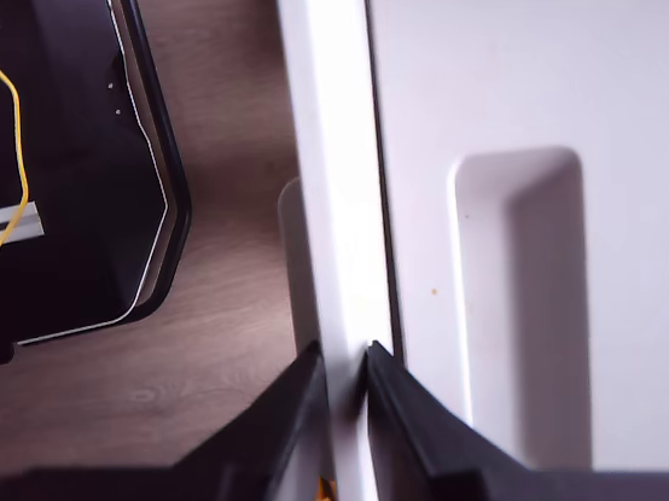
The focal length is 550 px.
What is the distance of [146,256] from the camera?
714 mm

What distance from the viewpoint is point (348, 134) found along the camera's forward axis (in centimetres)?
12.1

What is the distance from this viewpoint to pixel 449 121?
139 mm

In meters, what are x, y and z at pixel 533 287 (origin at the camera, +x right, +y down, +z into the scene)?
(0.055, 0.010, 0.153)

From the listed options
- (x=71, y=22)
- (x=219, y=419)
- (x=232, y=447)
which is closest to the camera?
(x=232, y=447)

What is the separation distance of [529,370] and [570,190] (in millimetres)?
53

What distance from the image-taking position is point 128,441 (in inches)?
33.47

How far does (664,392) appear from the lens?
0.154 meters

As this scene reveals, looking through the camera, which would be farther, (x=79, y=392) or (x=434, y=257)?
(x=79, y=392)

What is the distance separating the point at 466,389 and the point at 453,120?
0.248ft

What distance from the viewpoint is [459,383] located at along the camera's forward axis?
156 millimetres

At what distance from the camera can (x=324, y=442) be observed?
121mm

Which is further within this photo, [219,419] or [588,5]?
[219,419]

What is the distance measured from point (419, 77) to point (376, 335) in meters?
0.065

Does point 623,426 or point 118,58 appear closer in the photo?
point 623,426

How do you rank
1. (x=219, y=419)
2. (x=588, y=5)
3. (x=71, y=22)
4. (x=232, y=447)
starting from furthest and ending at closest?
(x=219, y=419), (x=71, y=22), (x=588, y=5), (x=232, y=447)

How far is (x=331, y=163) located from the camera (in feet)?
0.362

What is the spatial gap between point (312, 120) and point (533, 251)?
3.03 inches

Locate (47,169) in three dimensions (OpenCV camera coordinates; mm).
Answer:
(-346, -98, 666)

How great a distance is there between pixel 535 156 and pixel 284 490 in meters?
0.102

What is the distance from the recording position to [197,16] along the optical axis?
729mm

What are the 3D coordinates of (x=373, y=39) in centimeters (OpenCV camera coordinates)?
(1.0, -5.2, 13.4)

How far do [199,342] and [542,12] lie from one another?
2.524 feet
